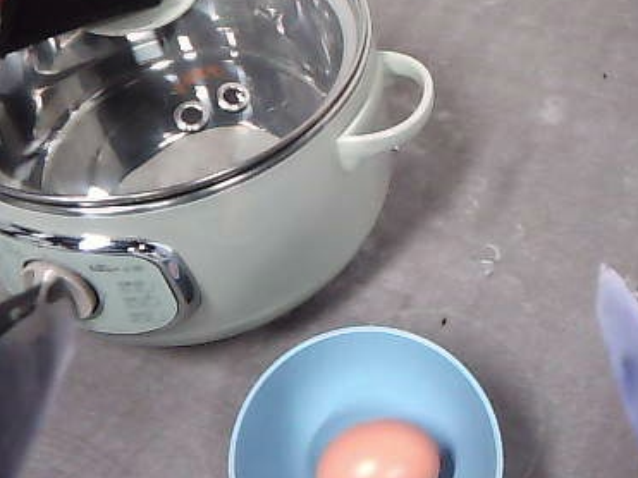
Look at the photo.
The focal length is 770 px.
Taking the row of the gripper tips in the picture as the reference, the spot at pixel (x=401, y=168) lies above it.
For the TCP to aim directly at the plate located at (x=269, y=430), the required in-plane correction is 3.4 cm left and 18.6 cm down.
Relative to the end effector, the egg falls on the right.
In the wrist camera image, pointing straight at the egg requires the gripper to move down.
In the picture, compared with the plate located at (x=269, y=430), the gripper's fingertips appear higher.
